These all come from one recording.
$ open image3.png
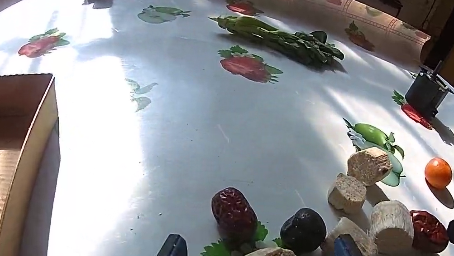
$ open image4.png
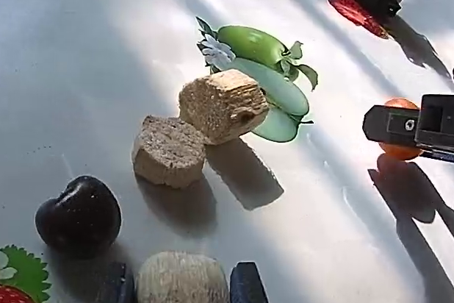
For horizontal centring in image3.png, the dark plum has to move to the left.
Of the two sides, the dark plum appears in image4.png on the left.
